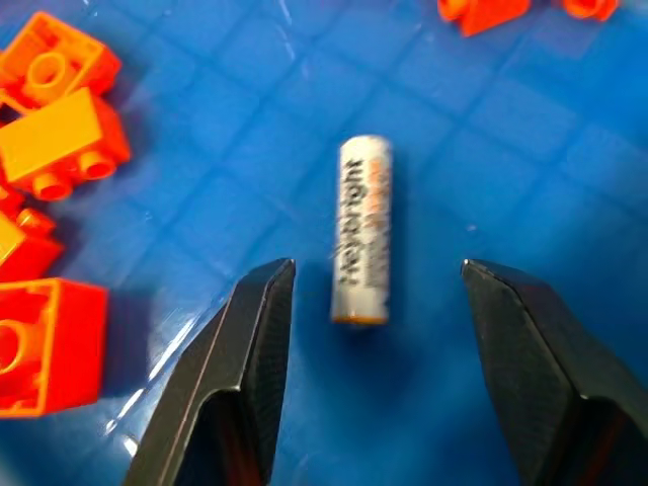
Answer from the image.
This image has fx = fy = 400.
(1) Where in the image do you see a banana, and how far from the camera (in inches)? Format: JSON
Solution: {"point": null, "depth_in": null}
